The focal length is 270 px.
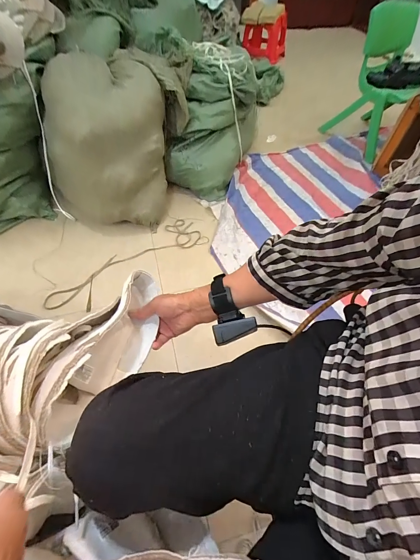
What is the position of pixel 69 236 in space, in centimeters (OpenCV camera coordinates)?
(-49.4, -15.4, 95.6)

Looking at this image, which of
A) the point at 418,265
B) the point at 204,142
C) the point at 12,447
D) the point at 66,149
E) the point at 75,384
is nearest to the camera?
the point at 418,265

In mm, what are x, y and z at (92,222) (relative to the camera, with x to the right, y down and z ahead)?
(-429, -211, 999)

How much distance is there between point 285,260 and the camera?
364 mm

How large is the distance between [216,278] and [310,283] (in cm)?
15.2

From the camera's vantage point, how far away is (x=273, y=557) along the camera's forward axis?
0.268 m

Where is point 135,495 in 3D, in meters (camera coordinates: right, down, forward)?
(-0.065, 0.187, 0.237)

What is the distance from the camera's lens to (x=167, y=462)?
241 mm

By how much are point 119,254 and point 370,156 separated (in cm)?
120.1

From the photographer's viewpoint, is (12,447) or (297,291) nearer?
(12,447)

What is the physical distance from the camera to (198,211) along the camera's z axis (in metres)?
1.095

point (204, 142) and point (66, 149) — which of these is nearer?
point (66, 149)

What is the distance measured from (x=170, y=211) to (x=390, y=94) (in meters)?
1.003

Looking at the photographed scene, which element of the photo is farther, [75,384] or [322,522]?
[75,384]

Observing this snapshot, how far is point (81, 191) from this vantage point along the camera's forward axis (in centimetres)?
92.9

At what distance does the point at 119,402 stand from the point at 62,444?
0.338 ft

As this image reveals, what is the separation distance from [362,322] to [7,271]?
3.859ft

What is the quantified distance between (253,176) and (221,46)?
45.2 cm

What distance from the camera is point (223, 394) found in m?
0.272

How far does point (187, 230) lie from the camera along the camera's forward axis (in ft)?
3.380

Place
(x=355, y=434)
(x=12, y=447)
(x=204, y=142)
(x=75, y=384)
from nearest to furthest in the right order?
(x=355, y=434), (x=12, y=447), (x=75, y=384), (x=204, y=142)

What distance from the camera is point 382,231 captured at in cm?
24.5

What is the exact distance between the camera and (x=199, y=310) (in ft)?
1.438
